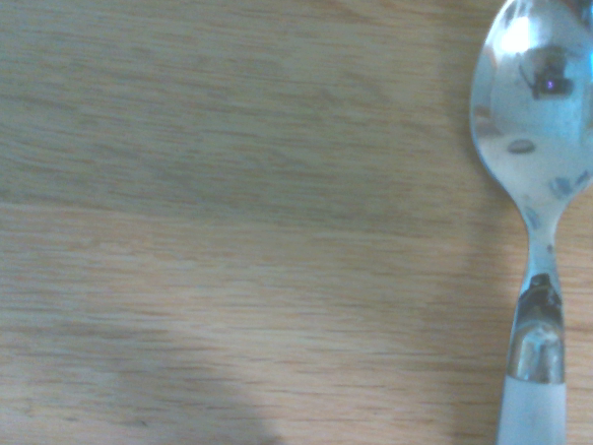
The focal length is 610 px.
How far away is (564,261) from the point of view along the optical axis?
0.149 m

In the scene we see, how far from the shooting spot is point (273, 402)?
14.9cm

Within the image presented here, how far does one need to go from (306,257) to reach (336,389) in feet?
0.107

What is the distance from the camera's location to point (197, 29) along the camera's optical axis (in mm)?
152

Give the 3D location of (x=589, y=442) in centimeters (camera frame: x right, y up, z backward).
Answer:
(7.0, -5.2, -14.8)

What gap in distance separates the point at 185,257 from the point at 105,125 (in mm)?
38

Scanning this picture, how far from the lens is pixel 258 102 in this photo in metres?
0.151

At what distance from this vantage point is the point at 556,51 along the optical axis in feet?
0.450

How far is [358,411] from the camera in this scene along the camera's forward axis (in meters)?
0.149

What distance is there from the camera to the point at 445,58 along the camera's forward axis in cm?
15.1

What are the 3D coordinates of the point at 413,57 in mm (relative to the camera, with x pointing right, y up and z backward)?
(29, 40, -151)

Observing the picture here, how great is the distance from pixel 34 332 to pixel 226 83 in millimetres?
76

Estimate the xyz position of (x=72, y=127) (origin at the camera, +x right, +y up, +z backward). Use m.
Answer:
(-0.055, 0.023, -0.151)

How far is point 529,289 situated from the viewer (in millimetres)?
138

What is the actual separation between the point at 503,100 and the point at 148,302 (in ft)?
0.315

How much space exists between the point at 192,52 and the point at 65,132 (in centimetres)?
3.7

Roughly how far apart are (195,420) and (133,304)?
32 millimetres

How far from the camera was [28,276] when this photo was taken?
0.150m
